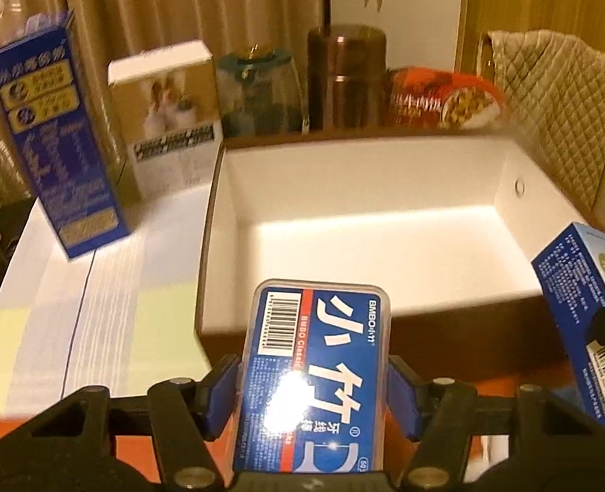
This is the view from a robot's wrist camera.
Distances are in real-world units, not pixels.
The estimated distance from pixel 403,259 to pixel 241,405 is 336 mm.
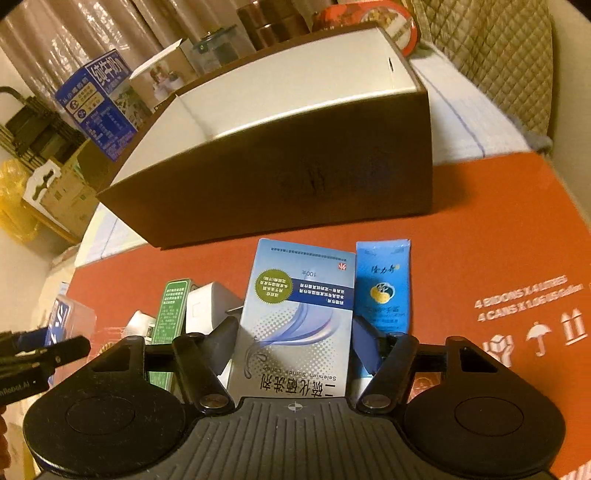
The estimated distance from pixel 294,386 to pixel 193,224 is 217 mm.
